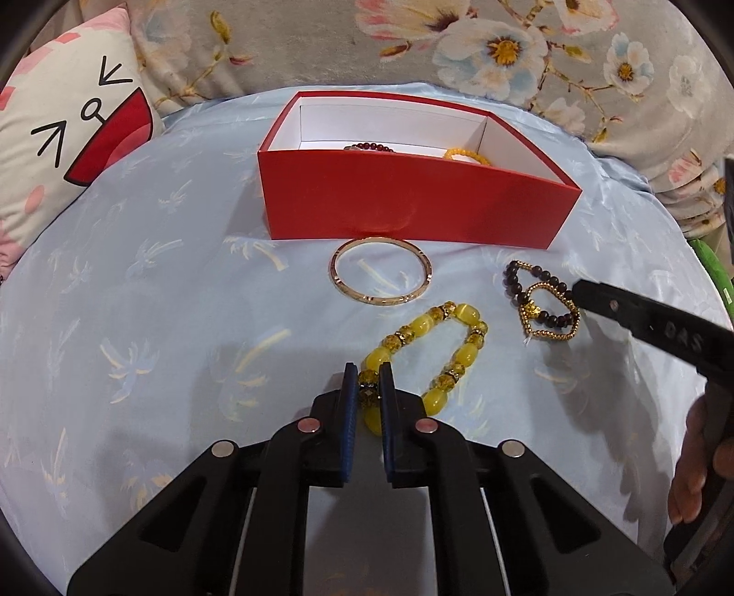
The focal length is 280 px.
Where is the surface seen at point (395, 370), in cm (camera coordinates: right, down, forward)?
(1.3, 3.5, 13.3)

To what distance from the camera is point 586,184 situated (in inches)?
13.05

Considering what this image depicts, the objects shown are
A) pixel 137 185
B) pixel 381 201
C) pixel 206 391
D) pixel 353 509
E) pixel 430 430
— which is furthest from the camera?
pixel 137 185

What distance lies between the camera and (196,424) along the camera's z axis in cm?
10.4

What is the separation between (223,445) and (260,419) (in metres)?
0.051

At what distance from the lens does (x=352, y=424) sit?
8.2 centimetres

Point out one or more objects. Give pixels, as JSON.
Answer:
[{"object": "yellow bead bracelet", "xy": [429, 362]}]

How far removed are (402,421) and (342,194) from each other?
12.9 cm

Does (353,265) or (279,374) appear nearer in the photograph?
(279,374)

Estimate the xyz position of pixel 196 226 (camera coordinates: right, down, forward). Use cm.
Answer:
(-13.3, -5.6, 18.6)

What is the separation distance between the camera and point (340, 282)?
16.2 cm

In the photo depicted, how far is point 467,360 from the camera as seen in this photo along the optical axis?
0.447 ft

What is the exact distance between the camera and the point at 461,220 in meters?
0.180

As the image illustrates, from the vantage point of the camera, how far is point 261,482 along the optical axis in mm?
50

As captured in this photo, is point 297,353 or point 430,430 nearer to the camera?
point 430,430

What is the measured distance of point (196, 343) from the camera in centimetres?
12.9

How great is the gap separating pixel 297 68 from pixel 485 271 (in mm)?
452

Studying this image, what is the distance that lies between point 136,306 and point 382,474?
6.80 inches
